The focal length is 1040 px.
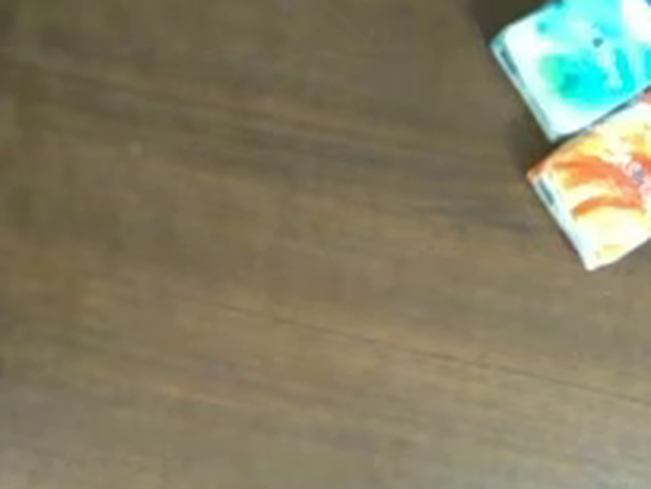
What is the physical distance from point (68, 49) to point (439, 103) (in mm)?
165

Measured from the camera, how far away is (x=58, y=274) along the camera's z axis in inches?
17.62

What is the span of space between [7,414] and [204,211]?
119 mm

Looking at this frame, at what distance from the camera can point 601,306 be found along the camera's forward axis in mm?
465

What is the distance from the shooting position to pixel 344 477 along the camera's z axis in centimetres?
45.3

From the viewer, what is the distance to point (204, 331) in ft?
1.48

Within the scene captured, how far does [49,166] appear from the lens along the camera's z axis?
449mm

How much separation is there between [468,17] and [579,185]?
93mm

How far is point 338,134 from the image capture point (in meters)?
0.46

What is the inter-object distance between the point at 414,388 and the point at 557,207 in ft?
0.33

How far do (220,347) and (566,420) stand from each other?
0.16 m

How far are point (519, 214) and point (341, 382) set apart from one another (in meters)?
0.11

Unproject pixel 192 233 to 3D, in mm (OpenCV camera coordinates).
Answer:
(-57, -5, 452)

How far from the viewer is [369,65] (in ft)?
1.51

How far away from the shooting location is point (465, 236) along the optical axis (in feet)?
1.51

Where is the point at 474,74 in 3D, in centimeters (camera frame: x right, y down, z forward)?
(6.8, -7.7, 46.5)

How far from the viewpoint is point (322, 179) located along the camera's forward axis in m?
0.46

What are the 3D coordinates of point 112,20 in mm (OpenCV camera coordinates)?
(-92, -98, 454)
